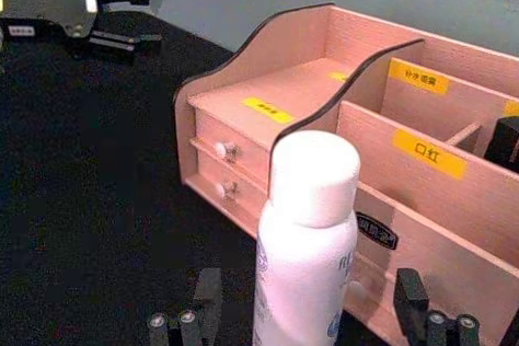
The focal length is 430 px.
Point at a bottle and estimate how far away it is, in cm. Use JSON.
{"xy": [307, 232], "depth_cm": 17.2}
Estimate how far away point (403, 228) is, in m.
0.234
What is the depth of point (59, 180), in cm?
37.9
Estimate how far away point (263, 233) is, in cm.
18.2
